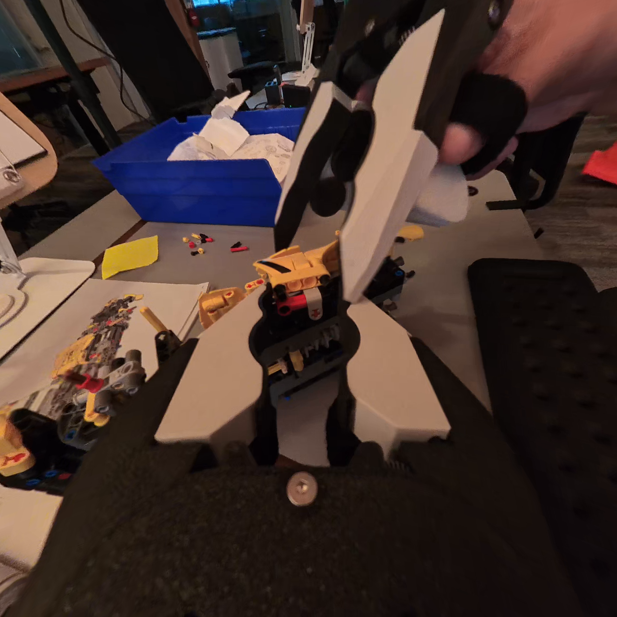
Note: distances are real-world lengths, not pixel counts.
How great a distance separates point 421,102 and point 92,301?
0.400 m

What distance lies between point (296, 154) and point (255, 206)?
0.744 ft

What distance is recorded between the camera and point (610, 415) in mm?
168

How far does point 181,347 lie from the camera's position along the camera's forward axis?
0.290 feet

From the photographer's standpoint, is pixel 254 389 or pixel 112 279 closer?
pixel 254 389

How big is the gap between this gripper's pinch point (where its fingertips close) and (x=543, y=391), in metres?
0.184

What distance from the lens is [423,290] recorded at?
0.922 ft

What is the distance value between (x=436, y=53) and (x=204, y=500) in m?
0.139

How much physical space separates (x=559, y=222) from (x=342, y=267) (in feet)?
6.213

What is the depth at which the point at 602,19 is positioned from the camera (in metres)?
0.099

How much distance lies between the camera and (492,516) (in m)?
0.049

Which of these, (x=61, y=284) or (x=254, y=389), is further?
(x=61, y=284)

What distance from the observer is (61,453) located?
0.438 ft

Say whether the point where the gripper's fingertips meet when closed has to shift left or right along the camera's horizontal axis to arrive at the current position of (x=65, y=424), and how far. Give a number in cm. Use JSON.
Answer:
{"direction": "left", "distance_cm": 12.1}

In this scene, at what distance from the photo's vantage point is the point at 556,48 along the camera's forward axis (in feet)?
0.334

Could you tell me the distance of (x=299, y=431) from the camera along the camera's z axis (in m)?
0.203

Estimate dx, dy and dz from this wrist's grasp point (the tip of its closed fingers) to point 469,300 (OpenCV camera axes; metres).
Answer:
(0.164, 0.006, 0.112)

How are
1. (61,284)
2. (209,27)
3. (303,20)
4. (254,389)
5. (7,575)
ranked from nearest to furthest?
(254,389), (7,575), (61,284), (303,20), (209,27)

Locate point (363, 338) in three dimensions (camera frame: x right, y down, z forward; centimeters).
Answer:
(2.0, 1.1, 9.4)

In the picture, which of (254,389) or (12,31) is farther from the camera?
(12,31)

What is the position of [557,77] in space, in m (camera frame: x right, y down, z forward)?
(0.105, -0.097, 0.109)

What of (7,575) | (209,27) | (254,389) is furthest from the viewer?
(209,27)

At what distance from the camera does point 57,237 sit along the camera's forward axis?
454 mm

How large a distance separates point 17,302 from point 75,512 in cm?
44.3

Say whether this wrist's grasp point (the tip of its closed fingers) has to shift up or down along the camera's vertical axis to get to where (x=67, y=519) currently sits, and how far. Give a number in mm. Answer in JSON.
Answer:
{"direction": "down", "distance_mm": 54}

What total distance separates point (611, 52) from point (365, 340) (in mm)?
156

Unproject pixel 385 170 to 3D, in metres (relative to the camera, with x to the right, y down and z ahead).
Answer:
(0.028, -0.049, 0.093)
